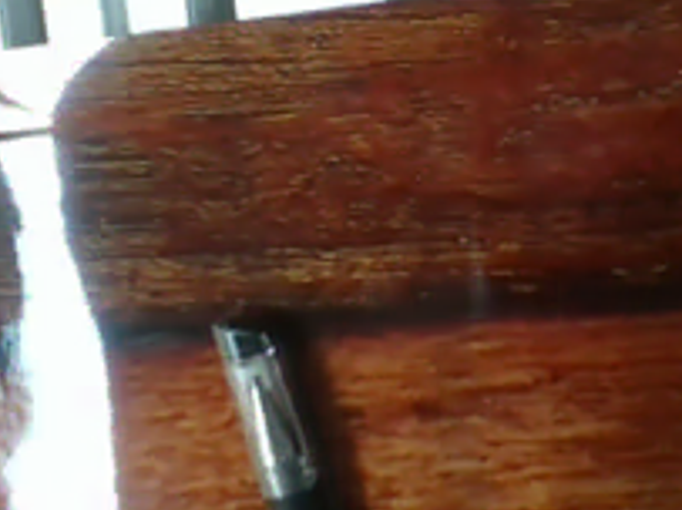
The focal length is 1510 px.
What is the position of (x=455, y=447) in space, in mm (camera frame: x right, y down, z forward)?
(22, 37, 294)

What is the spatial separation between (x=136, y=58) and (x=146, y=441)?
0.255ft

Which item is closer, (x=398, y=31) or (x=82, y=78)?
(x=398, y=31)

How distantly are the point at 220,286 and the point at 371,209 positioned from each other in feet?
0.116

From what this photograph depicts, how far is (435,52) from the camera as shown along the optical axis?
10.96 inches

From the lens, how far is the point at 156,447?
314 millimetres

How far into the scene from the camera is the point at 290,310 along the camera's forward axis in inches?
11.74

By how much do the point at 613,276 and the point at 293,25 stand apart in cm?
7.6

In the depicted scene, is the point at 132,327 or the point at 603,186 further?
the point at 132,327

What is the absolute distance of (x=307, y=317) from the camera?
0.976 ft

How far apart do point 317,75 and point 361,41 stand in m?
0.011

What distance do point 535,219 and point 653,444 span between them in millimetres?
48

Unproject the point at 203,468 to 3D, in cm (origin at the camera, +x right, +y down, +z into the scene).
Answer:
(-2.7, 4.3, 31.2)

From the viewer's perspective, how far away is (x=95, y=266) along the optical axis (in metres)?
0.309

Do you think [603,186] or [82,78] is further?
[82,78]

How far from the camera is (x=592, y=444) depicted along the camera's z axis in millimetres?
286

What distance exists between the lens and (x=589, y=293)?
0.916ft

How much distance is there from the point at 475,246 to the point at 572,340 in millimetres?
25

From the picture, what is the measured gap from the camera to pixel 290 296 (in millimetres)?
297

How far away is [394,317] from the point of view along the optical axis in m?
0.292

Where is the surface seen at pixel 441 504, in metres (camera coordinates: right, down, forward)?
(0.020, 0.049, 0.297)
